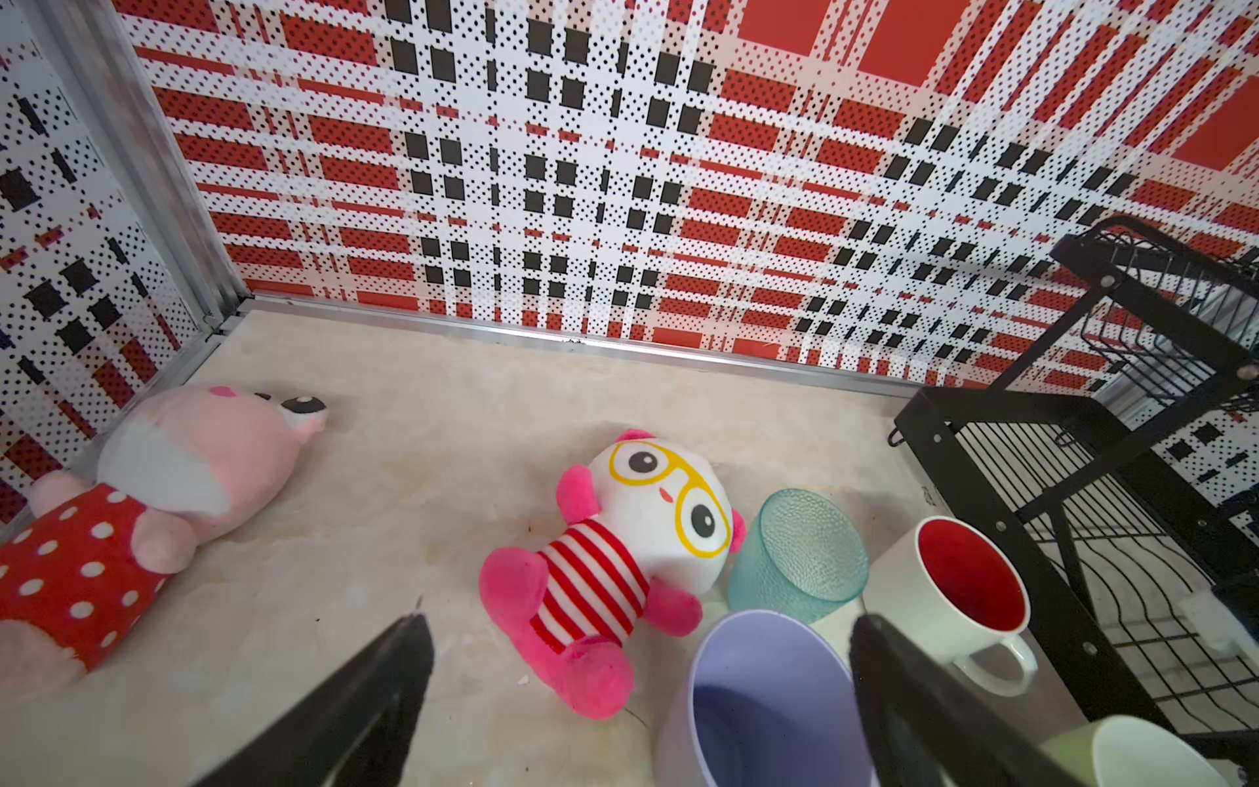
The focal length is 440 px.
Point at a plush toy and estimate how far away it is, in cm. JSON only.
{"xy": [653, 531], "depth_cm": 30.4}
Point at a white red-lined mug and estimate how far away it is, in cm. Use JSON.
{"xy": [964, 621], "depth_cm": 29.5}
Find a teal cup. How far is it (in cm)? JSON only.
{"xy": [802, 564], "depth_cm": 28.3}
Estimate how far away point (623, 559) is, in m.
0.293
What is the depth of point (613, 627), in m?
0.279
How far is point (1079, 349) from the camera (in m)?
0.628
